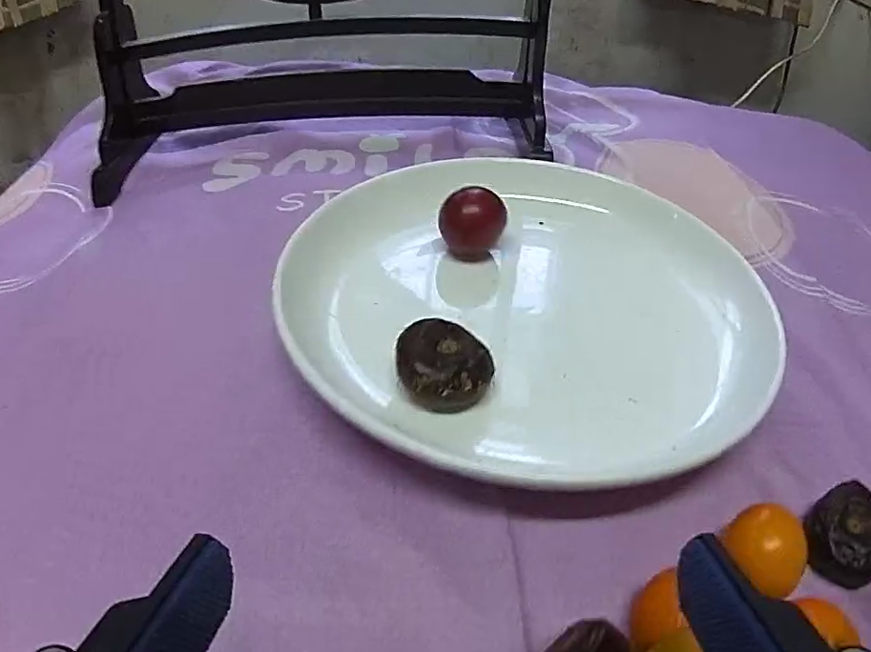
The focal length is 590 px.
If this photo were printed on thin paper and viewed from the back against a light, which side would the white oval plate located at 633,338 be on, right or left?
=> left
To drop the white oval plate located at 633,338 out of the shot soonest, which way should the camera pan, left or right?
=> left
